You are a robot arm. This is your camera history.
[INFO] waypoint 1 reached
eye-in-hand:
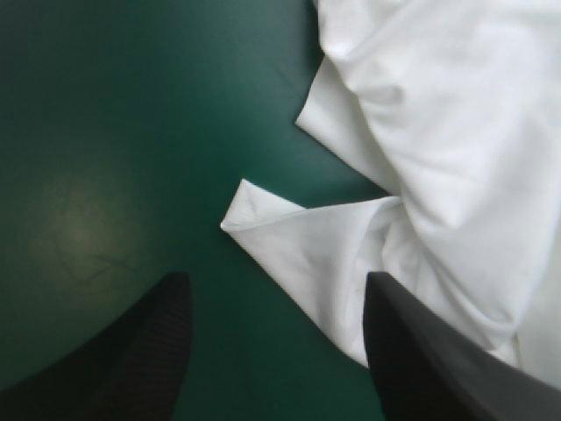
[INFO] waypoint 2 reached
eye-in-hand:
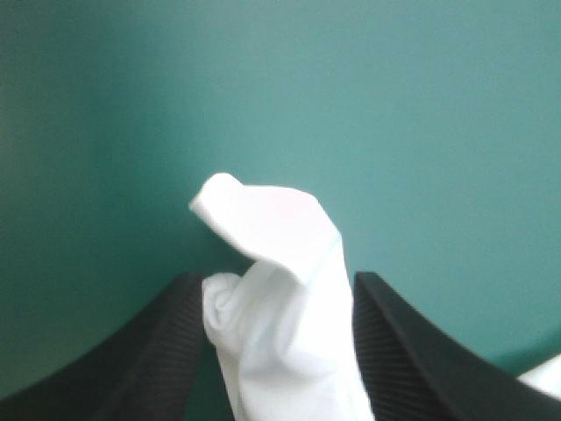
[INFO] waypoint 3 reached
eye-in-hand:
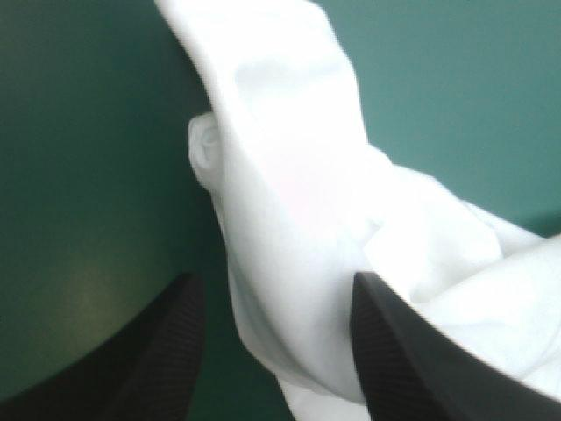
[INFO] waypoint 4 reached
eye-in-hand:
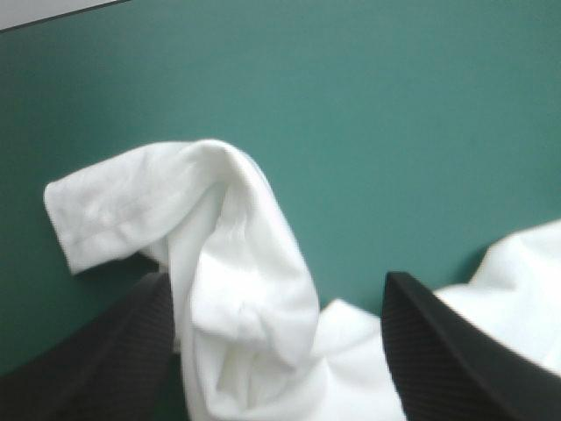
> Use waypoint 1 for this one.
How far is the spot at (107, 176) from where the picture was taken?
20.4 cm
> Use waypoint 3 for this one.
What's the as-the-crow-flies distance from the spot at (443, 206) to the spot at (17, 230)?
16.8 cm
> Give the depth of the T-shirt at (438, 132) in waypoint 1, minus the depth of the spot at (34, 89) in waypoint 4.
-4.4 cm
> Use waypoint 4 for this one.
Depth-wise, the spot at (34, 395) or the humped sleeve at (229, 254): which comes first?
The spot at (34, 395)
